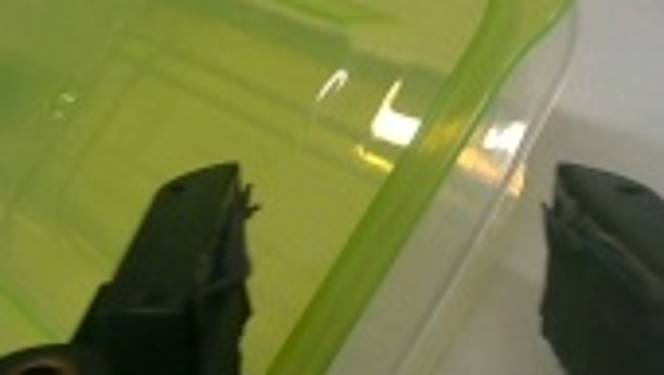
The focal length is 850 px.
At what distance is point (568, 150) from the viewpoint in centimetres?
14.5

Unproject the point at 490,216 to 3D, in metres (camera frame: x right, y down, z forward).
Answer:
(0.026, 0.005, 0.142)

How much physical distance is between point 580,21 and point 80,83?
0.10 m

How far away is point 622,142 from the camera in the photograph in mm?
141

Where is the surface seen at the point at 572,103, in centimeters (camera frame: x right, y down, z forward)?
(4.2, -1.5, 14.8)

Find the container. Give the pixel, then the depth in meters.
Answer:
(142, 52), 0.174 meters

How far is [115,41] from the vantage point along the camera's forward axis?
0.18 m

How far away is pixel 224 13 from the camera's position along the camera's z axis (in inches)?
6.54

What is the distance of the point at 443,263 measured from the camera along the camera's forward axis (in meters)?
0.14

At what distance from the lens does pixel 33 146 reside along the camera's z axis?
0.585 feet

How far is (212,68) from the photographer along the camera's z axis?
0.544 feet

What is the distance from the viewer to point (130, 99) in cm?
17.3
